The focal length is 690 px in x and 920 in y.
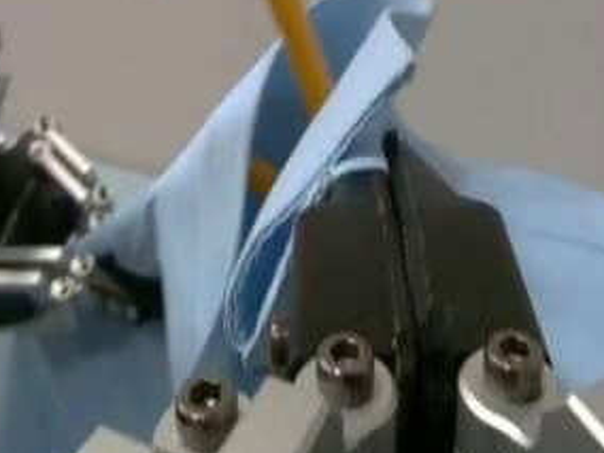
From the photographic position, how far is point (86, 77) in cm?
92.7

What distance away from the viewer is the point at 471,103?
0.660 metres

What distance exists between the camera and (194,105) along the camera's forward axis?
2.754 feet

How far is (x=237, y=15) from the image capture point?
2.545ft

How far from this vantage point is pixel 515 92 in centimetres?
63.5

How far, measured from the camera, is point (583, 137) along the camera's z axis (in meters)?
0.612

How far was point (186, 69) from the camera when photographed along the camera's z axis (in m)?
0.836
